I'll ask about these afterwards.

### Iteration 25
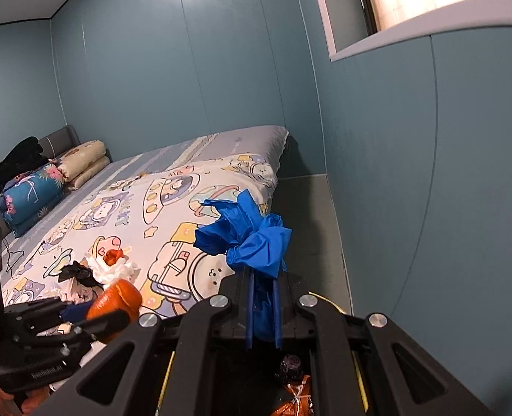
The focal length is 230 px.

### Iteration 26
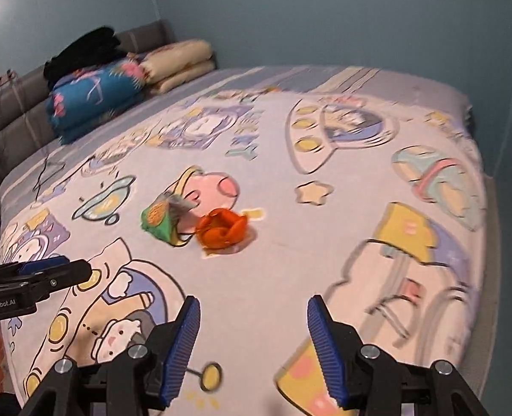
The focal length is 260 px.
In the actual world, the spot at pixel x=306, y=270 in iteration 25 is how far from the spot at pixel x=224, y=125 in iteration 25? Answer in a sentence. Measured point to point, the spot at pixel x=306, y=270 in iteration 25 and the spot at pixel x=224, y=125 in iteration 25 are 49.4 inches apart.
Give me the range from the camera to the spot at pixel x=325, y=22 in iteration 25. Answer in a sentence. In camera coordinates, the spot at pixel x=325, y=22 in iteration 25 has a depth of 23.0 inches.
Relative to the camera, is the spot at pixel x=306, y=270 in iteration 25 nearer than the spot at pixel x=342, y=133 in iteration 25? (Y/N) N
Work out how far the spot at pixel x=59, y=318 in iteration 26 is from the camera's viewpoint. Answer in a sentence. The spot at pixel x=59, y=318 in iteration 26 lies at roughly 10.0 inches from the camera.
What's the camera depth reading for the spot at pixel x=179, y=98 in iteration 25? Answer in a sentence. In camera coordinates, the spot at pixel x=179, y=98 in iteration 25 has a depth of 63.5 inches.
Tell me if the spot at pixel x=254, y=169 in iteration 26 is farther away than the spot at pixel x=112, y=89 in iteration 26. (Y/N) N
